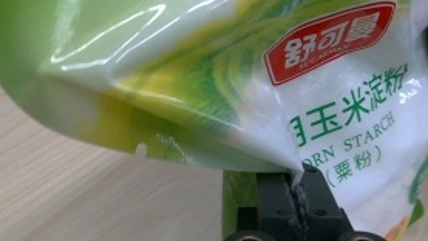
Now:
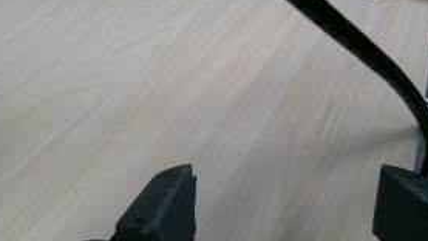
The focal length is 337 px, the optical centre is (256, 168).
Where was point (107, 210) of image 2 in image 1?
out of view
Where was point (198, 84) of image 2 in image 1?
hidden
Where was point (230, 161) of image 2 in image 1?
out of view
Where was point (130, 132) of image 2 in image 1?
out of view
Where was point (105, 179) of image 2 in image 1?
out of view
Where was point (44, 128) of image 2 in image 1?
out of view
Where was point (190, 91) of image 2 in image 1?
out of view
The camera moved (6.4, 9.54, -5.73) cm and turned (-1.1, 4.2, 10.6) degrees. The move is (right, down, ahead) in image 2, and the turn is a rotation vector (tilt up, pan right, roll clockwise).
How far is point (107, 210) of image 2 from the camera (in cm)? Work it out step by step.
In image 1: out of view, so can't triangulate
Depth by eye ≈ 18.9 cm
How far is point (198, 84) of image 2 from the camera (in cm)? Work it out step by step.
In image 1: hidden, so can't triangulate
Depth by eye ≈ 26.4 cm
